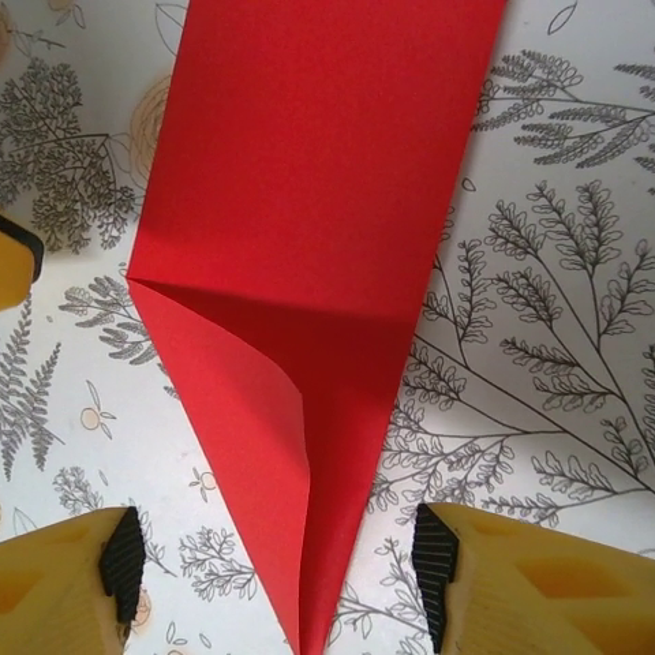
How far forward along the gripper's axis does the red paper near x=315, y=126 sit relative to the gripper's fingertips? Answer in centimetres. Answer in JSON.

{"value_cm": 9.4}

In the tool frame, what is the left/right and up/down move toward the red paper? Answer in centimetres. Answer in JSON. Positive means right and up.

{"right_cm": 1.2, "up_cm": 5.9}

